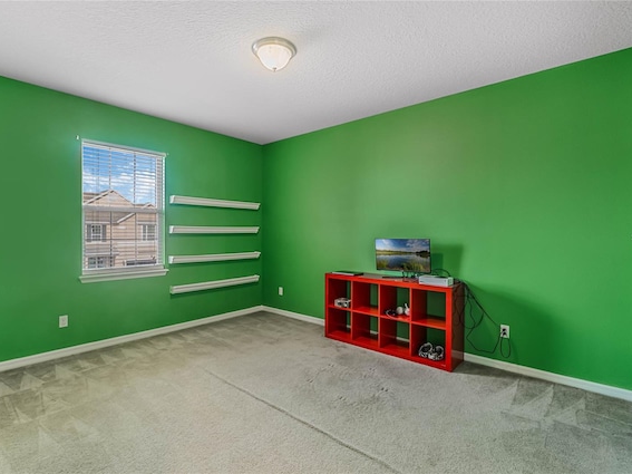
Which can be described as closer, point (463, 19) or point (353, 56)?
point (463, 19)

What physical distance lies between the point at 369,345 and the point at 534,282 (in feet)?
5.40

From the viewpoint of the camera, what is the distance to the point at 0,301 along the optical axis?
332 cm

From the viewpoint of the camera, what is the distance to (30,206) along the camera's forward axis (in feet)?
11.4

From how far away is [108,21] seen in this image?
2.52 meters

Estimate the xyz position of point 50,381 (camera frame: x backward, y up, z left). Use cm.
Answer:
(-310, -118, 215)

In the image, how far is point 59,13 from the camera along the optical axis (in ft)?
8.02

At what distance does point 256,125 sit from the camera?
4.65 metres

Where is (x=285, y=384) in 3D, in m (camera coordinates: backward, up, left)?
(-3.10, -1.19, 0.24)

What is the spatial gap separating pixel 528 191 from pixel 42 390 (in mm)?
4224

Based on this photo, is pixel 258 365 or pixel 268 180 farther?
pixel 268 180

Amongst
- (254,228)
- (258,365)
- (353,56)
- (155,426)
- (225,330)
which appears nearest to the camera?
(155,426)

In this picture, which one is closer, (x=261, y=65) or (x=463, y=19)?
(x=463, y=19)

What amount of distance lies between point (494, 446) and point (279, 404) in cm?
142

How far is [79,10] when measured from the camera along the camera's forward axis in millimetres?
2413

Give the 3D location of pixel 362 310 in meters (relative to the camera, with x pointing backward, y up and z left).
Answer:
(-4.05, -0.78, -0.49)

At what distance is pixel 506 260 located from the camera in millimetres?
3391

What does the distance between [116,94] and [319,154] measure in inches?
91.6

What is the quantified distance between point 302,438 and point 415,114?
3.16 m

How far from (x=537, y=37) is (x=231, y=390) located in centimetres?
342

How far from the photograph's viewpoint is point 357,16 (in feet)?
8.12

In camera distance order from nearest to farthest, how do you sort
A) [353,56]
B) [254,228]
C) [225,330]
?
[353,56] → [225,330] → [254,228]

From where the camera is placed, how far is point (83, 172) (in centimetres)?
381
